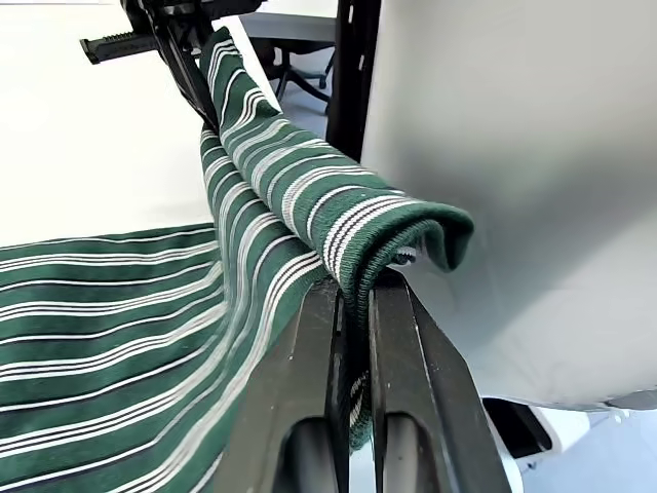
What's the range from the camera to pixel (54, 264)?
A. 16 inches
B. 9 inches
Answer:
B.
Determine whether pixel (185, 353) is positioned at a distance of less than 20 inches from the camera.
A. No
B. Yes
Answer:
B.
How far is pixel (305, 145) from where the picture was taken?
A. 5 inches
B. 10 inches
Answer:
A.
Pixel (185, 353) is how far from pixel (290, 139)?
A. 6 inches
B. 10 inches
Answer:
A.
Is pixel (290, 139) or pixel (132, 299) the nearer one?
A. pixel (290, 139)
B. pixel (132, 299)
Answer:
A.
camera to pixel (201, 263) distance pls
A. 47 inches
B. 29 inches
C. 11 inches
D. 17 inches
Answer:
C.
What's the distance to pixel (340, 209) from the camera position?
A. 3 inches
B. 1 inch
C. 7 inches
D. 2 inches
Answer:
A.
